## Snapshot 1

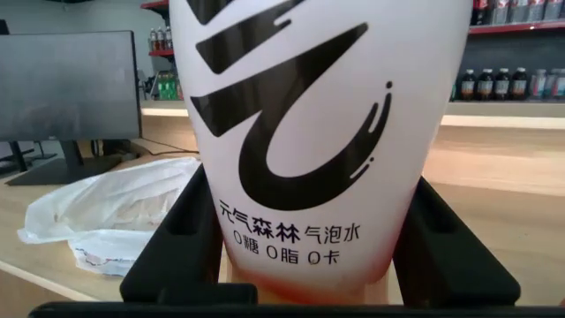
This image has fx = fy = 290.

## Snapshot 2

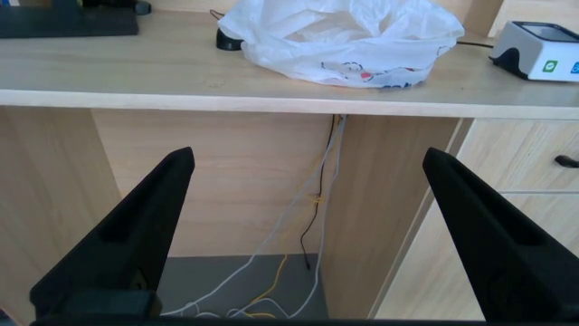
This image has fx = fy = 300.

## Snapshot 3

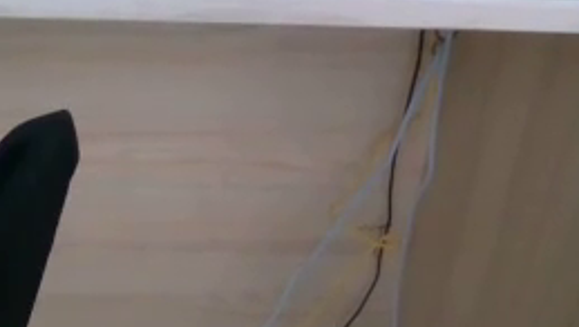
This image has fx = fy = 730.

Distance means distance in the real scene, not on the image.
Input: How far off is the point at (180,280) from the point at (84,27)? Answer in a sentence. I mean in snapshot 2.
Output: The actual distance between the point at (84,27) and the point at (180,280) is close to 953 millimetres.
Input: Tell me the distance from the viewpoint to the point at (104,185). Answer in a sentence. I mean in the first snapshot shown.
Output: The distance from the camera to the point at (104,185) is 562 millimetres.
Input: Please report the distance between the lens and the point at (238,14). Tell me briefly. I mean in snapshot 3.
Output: The point at (238,14) sits 373 millimetres from the camera.
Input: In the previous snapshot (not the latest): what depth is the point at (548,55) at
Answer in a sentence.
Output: The point at (548,55) lies at roughly 440 millimetres from the camera.
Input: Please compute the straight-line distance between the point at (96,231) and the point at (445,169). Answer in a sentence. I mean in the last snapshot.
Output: Taking depth into account, the point at (96,231) and the point at (445,169) are 507 millimetres apart.
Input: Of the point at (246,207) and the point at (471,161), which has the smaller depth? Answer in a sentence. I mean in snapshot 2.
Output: Between the point at (246,207) and the point at (471,161), the lens is nearest to the point at (471,161).
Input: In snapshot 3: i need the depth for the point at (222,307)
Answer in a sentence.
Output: Along the camera's viewing axis, the point at (222,307) is 1170 millimetres out.
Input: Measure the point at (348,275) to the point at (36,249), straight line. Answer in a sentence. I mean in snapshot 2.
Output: The straight-line distance between the point at (348,275) and the point at (36,249) is 786 millimetres.
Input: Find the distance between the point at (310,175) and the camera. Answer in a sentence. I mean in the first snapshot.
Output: From the look of it, the point at (310,175) is 63 millimetres from the camera.
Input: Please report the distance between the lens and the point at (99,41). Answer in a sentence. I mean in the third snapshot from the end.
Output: From where the picture was taken, the point at (99,41) is about 748 millimetres away.
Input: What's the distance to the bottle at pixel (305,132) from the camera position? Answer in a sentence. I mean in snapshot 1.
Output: Relative to the camera, the bottle at pixel (305,132) sits at a depth of 58 millimetres.
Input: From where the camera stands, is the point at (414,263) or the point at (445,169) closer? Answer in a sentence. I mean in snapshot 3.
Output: Of the point at (414,263) and the point at (445,169), the camera is closer to the point at (445,169).
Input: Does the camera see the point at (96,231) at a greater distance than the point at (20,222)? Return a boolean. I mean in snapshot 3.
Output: True
